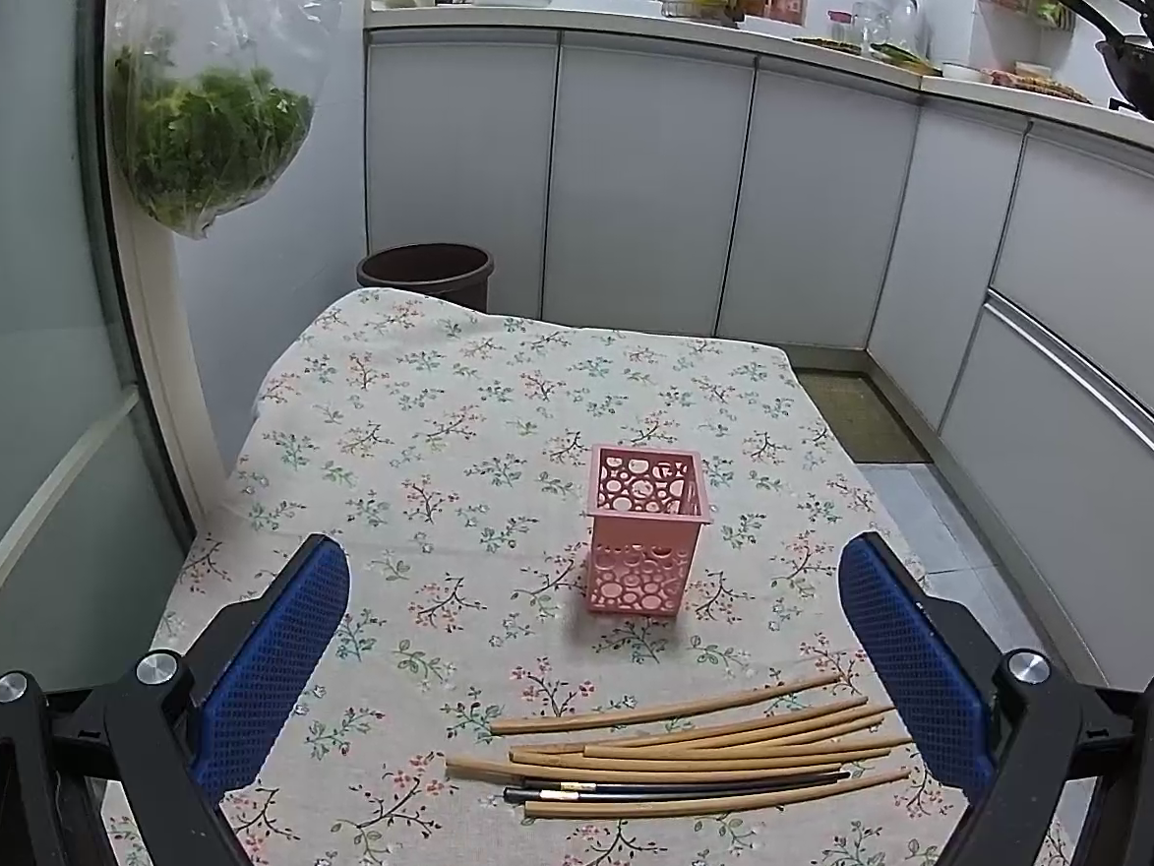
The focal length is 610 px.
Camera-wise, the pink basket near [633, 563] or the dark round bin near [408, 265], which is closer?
The pink basket.
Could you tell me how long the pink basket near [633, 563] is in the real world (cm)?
12.0 cm.
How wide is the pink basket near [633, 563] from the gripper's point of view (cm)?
That'd be about 6.7 cm.
